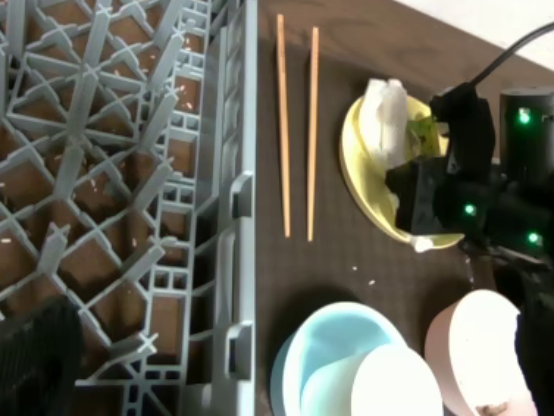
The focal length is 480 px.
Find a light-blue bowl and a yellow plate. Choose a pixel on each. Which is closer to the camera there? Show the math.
Light-blue bowl: pixel (346, 328), depth ≈ 37.9 cm
Yellow plate: pixel (369, 190), depth ≈ 48.2 cm
Depths: 37.9 < 48.2
Closer: light-blue bowl
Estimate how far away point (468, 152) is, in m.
0.402
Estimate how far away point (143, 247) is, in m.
0.348
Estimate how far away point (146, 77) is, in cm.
40.8
